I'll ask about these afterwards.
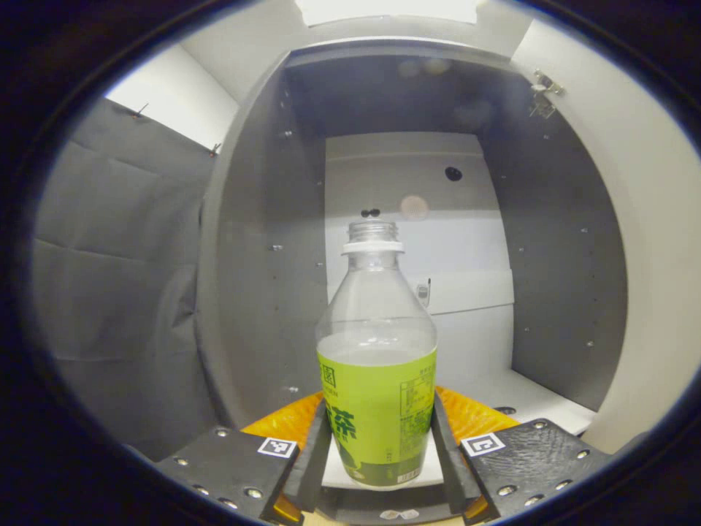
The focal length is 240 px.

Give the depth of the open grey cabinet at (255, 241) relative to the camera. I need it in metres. 0.192m
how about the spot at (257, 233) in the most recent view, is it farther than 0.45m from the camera Nope
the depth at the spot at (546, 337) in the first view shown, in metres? 0.259m
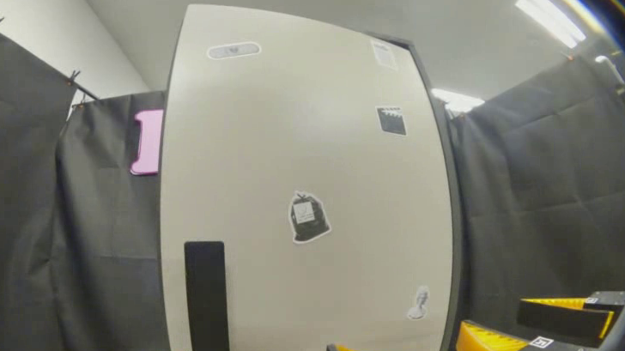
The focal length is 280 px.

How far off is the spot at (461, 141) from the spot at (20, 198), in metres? 1.734m
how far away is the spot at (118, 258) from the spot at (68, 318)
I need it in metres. 0.341m
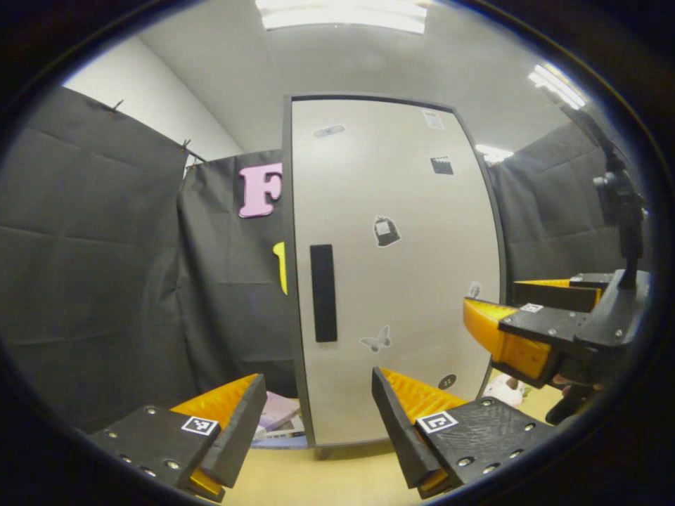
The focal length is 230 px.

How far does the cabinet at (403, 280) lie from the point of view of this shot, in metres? 0.328m
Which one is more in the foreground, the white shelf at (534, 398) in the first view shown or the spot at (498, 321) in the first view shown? The white shelf at (534, 398) in the first view shown
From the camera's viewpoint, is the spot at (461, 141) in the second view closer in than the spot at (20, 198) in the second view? Nope
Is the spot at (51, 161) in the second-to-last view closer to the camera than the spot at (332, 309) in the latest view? Nope
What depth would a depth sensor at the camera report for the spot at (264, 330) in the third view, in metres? 0.870m
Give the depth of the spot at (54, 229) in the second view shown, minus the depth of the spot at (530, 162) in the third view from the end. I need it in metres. 0.376m
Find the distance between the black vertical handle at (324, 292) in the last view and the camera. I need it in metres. 0.290m
